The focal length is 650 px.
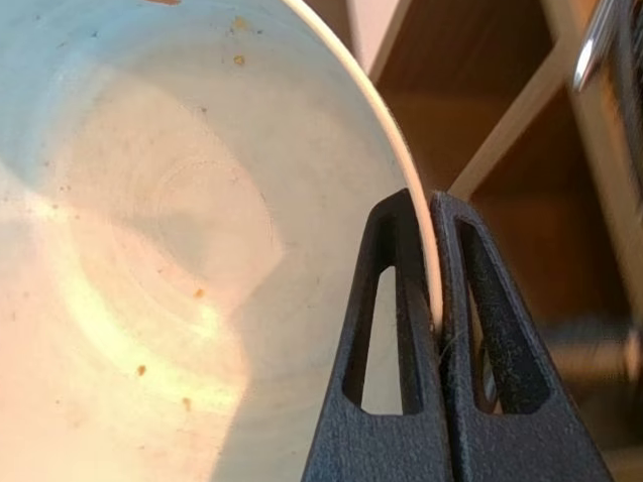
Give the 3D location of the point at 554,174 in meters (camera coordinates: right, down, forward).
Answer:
(0.140, -0.040, 0.380)

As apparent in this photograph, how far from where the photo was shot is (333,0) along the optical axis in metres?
0.900

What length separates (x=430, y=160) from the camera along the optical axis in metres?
0.633

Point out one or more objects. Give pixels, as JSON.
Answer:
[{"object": "dish", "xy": [78, 223]}]

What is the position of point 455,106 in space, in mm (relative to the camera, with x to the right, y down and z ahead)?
(124, -124, 592)

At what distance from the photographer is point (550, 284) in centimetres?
41.7

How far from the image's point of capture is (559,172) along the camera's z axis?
37.7cm

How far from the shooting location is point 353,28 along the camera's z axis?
2.884 feet

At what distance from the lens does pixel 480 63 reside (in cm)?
53.6

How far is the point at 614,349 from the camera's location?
25.0cm

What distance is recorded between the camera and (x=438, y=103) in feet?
1.947
